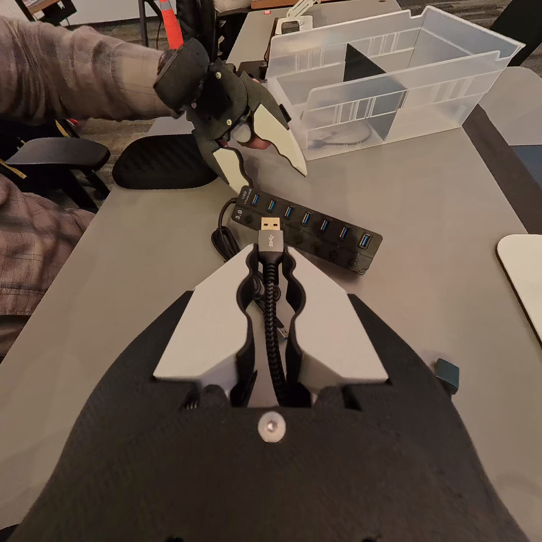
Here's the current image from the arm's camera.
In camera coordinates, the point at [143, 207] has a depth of 34.7 cm.
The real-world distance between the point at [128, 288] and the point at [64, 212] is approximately 28.9 cm.
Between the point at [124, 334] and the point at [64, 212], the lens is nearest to the point at [124, 334].
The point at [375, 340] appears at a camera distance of 7.5 cm.
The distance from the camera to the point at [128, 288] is 27.5 cm.
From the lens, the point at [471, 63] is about 28.9 cm away.
